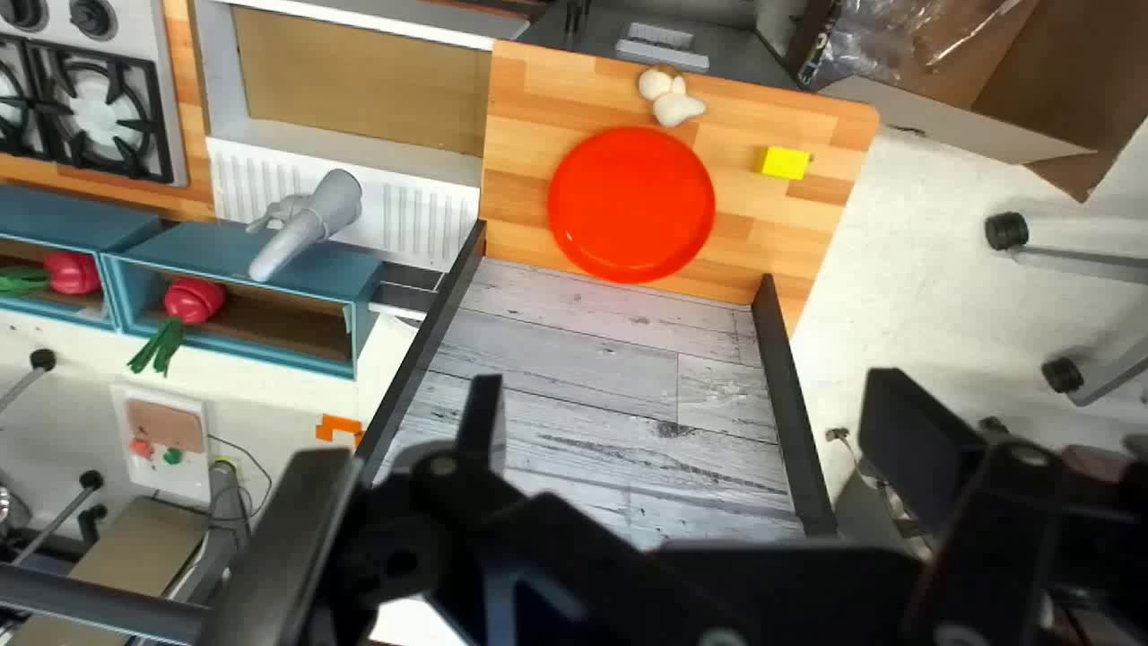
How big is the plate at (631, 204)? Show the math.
True size ≈ 18.6 cm
Opposite edges: (546, 205), (715, 205)
Size in the image = 715 - 546 = 169 px
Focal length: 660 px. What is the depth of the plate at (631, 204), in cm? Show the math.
Depth = focal length × true size / size in the image = 660 × 18.6 / 169 = 72.6 cm
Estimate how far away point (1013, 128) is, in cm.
83.5
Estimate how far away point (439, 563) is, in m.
0.116
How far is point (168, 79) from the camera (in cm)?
74.8
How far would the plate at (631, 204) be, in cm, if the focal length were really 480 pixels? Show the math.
Depth = focal length × true size / size in the image = 480 × 18.6 / 169 = 52.8 cm
